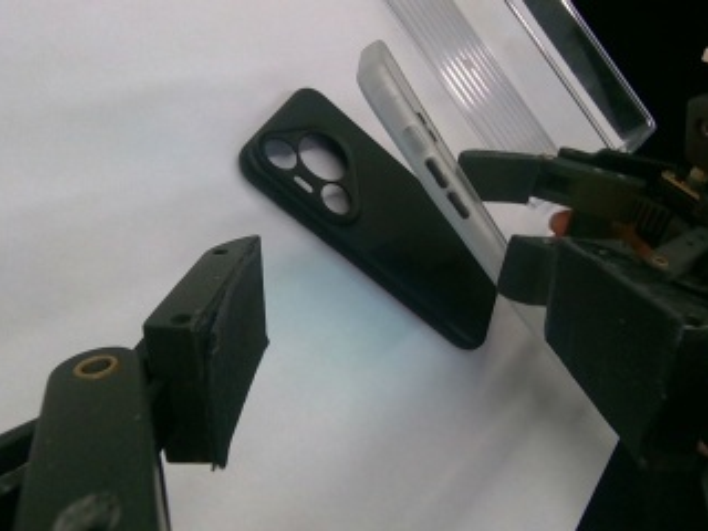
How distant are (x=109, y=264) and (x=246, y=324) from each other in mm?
126

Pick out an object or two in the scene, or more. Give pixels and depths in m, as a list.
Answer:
- black phone case [377,233]: 0.253 m

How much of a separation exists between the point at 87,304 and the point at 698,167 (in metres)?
0.251

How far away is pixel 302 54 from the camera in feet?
0.960

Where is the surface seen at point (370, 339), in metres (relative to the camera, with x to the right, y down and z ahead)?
(0.008, 0.037, 0.238)

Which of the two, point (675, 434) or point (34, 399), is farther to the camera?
point (34, 399)

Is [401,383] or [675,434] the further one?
[401,383]

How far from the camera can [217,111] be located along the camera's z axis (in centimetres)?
24.2

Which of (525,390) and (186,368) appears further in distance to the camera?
(525,390)

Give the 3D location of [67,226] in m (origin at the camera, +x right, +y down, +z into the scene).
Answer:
(-0.109, -0.015, 0.184)

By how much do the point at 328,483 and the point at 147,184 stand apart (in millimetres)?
148

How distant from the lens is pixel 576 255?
0.320 feet

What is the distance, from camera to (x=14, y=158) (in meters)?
0.183

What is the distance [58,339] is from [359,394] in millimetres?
124

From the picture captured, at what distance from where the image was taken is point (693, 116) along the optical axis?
0.196m

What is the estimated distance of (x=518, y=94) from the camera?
0.416 metres

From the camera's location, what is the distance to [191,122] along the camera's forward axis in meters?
0.232

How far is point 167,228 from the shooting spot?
20.4cm
